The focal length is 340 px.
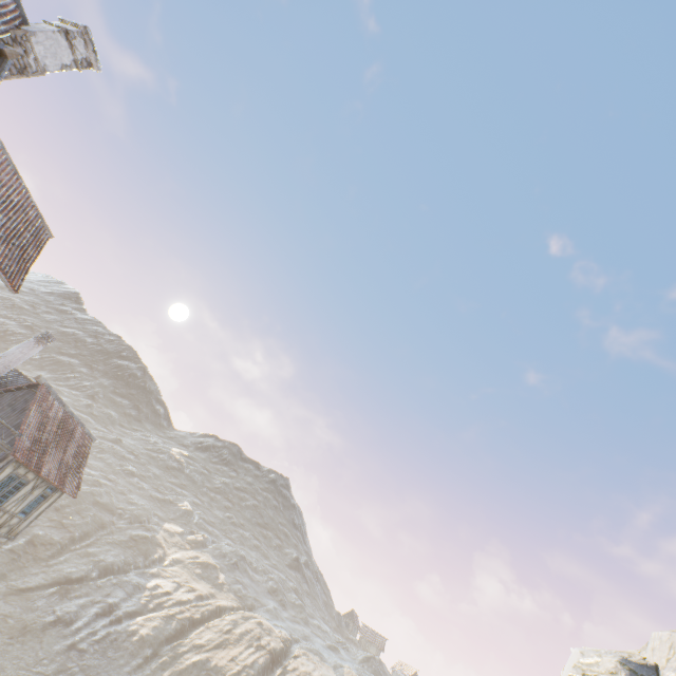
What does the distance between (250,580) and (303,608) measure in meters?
14.4

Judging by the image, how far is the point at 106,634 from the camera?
31.5m

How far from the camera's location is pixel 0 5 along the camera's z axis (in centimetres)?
1121

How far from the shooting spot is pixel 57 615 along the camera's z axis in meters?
30.3

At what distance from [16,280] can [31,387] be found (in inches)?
282

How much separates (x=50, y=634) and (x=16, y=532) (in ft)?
63.3

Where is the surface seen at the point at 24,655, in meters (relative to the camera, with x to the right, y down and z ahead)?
(-24.44, 24.77, 26.38)

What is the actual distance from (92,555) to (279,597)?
37548mm

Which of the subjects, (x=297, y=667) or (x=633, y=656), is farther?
(x=297, y=667)

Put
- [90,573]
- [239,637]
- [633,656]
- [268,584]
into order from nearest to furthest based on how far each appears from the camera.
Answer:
[633,656], [90,573], [239,637], [268,584]

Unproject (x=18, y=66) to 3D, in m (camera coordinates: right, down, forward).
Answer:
(-11.50, -9.79, 12.16)

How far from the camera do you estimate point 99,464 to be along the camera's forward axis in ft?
205

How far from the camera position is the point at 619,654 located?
17625 mm

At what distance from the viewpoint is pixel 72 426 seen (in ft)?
66.9

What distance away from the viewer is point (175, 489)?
76688 millimetres

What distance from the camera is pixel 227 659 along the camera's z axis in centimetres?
3634

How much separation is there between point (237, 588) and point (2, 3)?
6685 centimetres

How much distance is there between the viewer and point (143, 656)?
105ft

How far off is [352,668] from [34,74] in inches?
3060

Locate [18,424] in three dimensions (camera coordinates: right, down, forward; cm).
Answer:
(-1541, 415, 1630)

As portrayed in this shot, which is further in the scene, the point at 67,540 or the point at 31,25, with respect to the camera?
the point at 67,540

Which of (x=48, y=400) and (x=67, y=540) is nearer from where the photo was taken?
(x=48, y=400)

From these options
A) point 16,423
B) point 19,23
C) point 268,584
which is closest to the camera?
point 19,23
